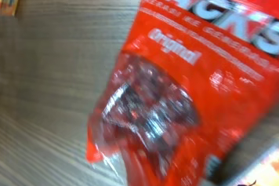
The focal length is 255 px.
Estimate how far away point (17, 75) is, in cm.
28.9
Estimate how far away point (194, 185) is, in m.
0.147
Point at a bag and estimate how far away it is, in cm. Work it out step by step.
Location: (197, 96)
Endpoints: (141, 2), (263, 114)
Apparent size = sqrt((263 - 141)**2 + (114 - 2)**2) = 166 px
Physical size ~ 9.2 cm
Depth = focal length * physical size / apparent size = 255 * 9.2 / 166 = 14.1 cm
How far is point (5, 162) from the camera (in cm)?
33.4
